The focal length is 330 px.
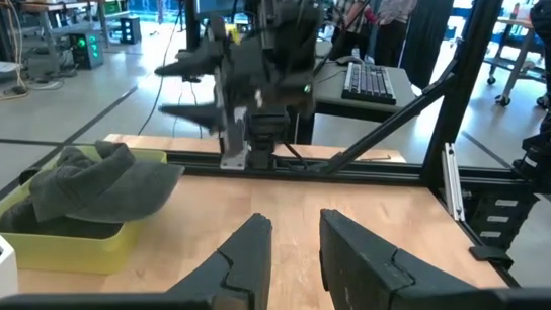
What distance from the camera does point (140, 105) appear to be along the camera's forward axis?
11.264 feet

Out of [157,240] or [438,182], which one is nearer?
[157,240]

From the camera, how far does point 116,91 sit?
12.411ft

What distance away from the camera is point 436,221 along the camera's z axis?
602 mm

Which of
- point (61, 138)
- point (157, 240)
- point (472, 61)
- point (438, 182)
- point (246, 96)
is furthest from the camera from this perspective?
point (61, 138)

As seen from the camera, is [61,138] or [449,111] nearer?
[449,111]

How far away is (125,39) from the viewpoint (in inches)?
201.05

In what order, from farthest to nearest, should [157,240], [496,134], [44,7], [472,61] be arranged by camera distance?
1. [44,7]
2. [496,134]
3. [472,61]
4. [157,240]

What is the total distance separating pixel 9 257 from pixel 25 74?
4877mm

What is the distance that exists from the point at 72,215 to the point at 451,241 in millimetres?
587

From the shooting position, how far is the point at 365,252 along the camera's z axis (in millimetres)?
73

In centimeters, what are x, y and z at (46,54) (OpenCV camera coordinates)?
(-316.0, -138.8, 436.1)

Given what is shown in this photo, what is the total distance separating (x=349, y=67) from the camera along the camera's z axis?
1.282 meters

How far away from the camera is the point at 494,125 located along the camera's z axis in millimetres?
3535

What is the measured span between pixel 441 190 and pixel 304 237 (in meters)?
0.340

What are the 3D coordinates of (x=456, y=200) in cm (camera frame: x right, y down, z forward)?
(34.4, 8.6, 63.5)

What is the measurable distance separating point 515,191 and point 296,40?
612 mm

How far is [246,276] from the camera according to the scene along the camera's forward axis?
63 millimetres

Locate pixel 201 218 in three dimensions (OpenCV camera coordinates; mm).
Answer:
(-128, 108, 554)

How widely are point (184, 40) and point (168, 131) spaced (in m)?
1.933

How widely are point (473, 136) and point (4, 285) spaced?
144.55 inches

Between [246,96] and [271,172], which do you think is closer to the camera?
[246,96]

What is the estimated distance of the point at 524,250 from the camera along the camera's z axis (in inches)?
75.08
